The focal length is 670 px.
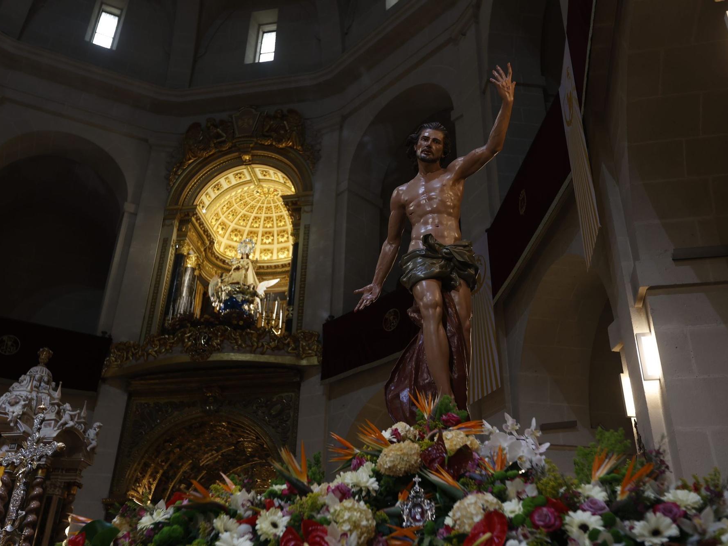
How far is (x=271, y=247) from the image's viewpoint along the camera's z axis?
48.3 feet

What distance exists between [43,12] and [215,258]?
6.24 meters

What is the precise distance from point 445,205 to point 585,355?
4228 millimetres

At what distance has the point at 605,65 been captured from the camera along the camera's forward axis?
501 cm

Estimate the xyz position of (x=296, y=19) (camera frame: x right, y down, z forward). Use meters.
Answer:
(-1.49, -5.62, 14.87)

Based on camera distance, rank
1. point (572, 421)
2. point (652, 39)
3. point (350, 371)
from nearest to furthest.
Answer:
point (652, 39)
point (572, 421)
point (350, 371)

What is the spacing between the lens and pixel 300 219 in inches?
492

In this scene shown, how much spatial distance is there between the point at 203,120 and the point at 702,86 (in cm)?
1093

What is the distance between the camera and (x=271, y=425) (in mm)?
10648

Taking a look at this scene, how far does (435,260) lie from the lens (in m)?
3.77

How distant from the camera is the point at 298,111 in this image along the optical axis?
528 inches

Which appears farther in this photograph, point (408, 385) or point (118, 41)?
point (118, 41)

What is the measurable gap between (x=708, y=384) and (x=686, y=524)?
3.04m

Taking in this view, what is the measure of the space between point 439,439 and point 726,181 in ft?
11.9

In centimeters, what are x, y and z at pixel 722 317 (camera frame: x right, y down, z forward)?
(237, 30, 444)

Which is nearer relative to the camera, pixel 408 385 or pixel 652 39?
pixel 408 385

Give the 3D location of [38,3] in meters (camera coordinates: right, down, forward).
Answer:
(-6.81, -5.63, 13.95)

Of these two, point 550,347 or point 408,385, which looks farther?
point 550,347

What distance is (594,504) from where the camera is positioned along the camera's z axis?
5.44 ft

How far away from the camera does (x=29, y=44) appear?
12806 millimetres

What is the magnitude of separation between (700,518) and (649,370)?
10.1 feet

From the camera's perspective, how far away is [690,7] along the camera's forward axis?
4435 mm

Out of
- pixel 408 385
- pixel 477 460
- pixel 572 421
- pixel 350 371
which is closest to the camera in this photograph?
pixel 477 460
